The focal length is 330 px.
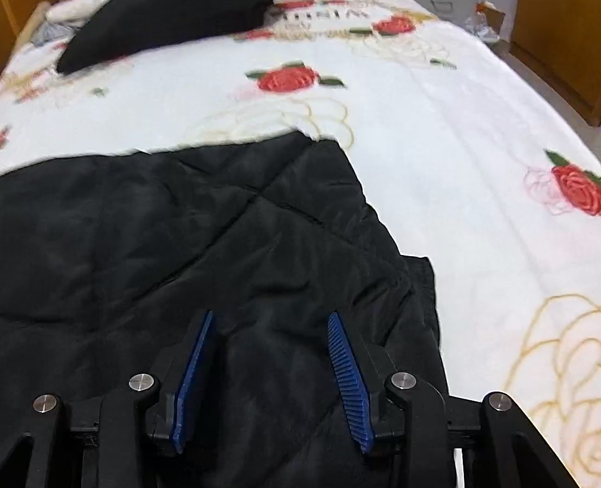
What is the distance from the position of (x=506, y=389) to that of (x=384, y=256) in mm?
127

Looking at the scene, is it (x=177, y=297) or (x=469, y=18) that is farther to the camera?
(x=469, y=18)

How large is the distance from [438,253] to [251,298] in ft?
0.523

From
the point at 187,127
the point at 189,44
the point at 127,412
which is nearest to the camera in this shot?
the point at 127,412

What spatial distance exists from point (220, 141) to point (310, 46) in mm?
307

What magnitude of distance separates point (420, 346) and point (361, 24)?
688 millimetres

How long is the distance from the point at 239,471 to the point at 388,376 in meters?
0.057

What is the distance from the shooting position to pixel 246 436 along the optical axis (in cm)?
9.6

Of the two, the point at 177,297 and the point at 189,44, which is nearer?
the point at 177,297

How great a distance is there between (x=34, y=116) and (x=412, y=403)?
27.96 inches

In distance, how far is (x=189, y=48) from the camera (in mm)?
547

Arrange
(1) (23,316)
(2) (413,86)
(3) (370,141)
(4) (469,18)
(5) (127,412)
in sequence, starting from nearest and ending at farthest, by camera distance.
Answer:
(5) (127,412), (1) (23,316), (3) (370,141), (2) (413,86), (4) (469,18)

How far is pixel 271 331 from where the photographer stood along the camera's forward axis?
0.409ft

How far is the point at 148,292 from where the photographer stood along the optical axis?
0.436 ft

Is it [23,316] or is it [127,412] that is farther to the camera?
[23,316]

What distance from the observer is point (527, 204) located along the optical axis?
0.263m

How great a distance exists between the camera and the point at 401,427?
0.065 m

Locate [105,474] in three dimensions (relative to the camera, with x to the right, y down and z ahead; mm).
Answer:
(-34, 43, 42)

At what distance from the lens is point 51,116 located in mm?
436

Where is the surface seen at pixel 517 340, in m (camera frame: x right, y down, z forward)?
(0.148, 0.066, 0.185)

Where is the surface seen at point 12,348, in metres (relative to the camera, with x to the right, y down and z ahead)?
(-0.132, 0.051, 0.106)

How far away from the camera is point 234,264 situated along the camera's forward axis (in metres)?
0.140

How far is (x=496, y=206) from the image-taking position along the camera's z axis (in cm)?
26.3
